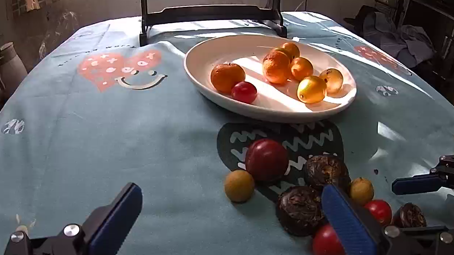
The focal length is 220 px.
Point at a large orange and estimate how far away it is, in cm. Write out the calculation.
Pixel: (226, 75)
Endpoints: (216, 65), (234, 84)
Apparent size = sqrt((234 - 216)**2 + (84 - 65)**2) = 26 px
Real size ~ 3.4 cm
Depth = focal length * real size / apparent size = 220 * 3.4 / 26 = 28.8 cm
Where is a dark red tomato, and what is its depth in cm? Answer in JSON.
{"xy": [379, 208], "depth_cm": 14.3}
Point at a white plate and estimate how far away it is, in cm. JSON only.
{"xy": [248, 52], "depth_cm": 40.1}
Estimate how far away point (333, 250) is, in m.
0.125
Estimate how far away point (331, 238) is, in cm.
13.0
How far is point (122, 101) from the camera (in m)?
0.272
